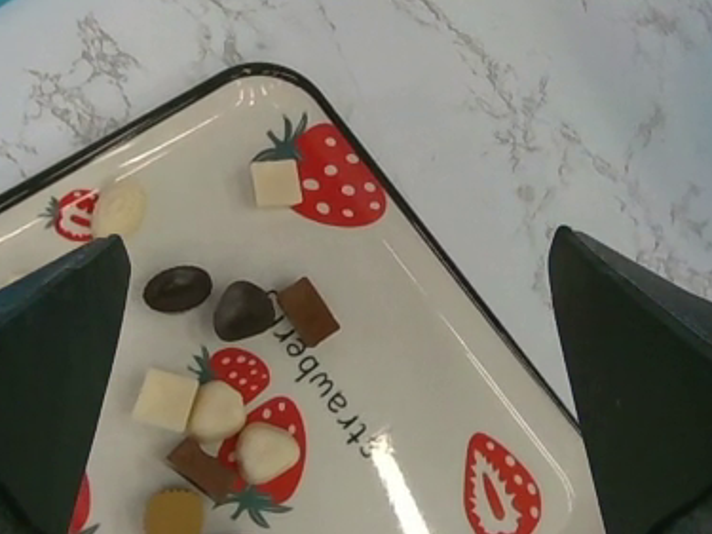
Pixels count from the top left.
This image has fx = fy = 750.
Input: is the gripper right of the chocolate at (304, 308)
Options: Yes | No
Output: Yes
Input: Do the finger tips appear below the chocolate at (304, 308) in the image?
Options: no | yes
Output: no
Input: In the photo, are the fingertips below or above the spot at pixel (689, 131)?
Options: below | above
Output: below
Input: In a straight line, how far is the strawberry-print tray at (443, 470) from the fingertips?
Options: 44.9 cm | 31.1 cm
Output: 31.1 cm
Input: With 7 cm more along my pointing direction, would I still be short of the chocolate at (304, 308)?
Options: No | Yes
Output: Yes
